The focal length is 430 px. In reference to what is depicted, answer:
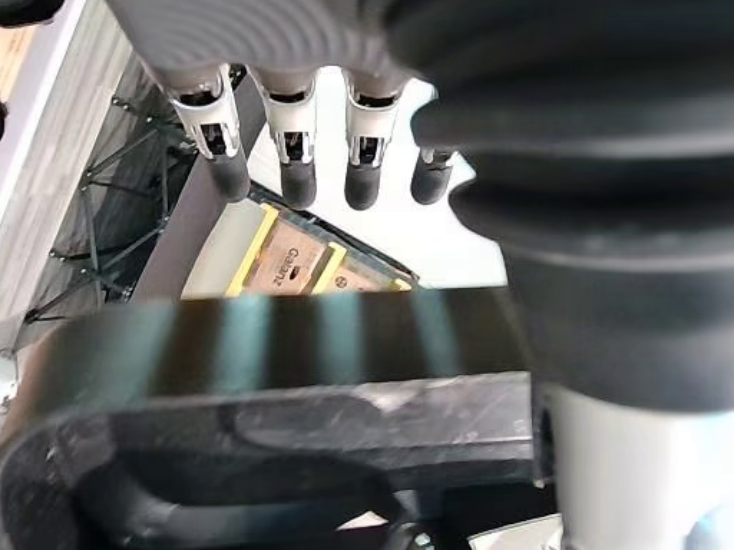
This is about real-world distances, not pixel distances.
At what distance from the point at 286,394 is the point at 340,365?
0.051 ft

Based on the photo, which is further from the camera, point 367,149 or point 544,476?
point 367,149

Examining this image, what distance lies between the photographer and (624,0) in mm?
44

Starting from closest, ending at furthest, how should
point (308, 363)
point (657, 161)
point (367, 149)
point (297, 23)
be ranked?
1. point (657, 161)
2. point (297, 23)
3. point (308, 363)
4. point (367, 149)

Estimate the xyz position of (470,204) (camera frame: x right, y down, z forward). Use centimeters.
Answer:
(1.6, -1.1, 6.6)

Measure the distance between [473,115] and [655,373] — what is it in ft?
0.125

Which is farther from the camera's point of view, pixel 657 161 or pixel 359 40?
pixel 359 40

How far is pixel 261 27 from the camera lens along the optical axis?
0.074 m

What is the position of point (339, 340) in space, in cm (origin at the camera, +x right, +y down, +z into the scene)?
(-0.8, 1.8, 11.7)

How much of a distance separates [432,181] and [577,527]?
0.122m

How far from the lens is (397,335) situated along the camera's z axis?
0.387 ft

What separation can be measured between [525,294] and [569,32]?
0.033 m

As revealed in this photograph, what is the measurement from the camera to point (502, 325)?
0.116 meters

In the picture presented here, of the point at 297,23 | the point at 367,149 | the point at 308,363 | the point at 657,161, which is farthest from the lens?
the point at 367,149

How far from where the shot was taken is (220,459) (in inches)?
8.12

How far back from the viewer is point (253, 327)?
0.394 feet

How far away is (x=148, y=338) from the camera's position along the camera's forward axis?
0.120m

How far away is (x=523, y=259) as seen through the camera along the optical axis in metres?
0.060

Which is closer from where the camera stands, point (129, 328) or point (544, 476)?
point (544, 476)

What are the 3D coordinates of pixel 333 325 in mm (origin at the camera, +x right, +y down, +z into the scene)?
(-9, 14, 120)

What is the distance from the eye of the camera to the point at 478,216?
65 mm

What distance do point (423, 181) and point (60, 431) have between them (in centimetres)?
17.6

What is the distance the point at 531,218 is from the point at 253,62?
6.4 cm
